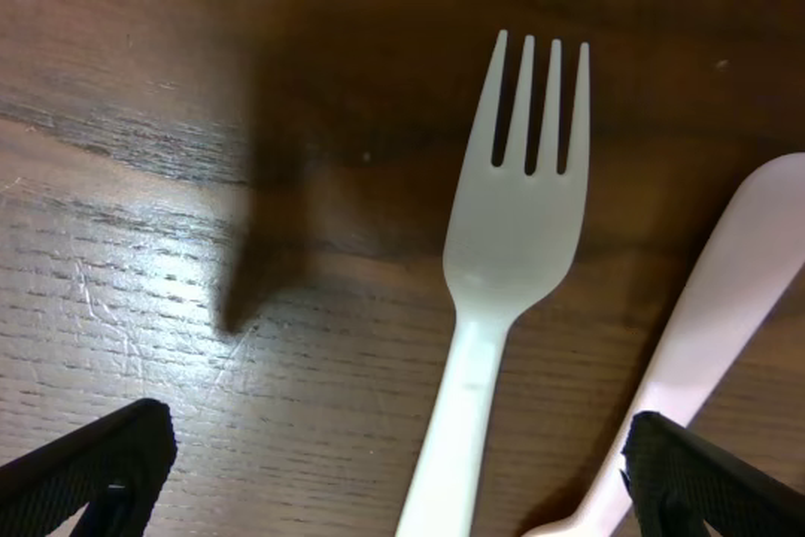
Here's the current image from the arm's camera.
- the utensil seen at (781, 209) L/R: Right
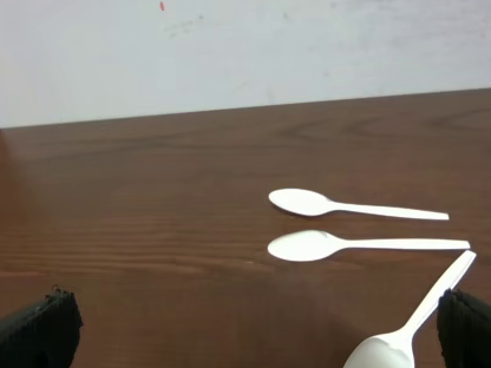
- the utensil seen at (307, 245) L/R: Right
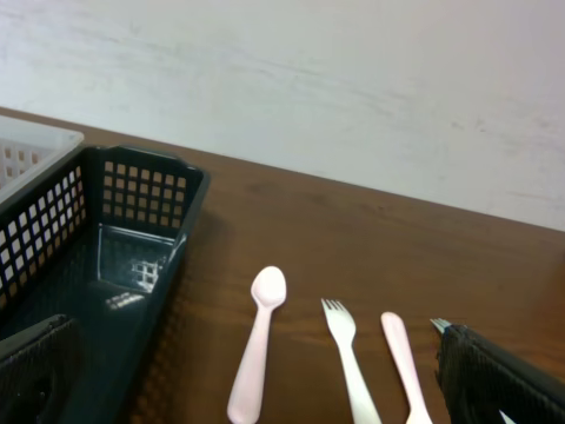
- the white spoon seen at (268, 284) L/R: Right
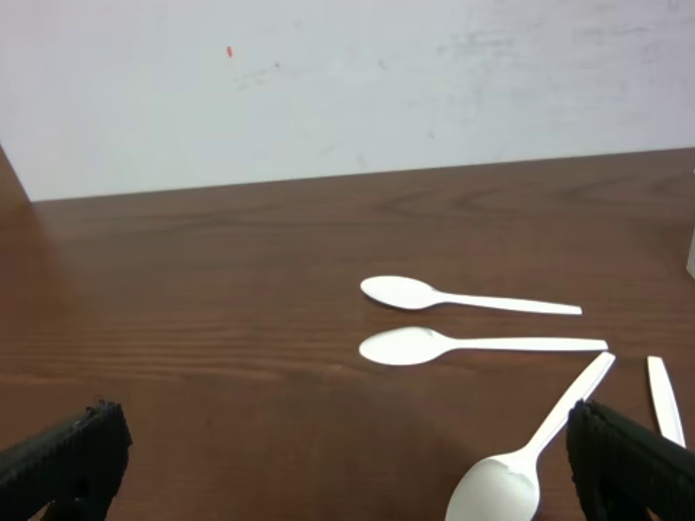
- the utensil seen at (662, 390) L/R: Right
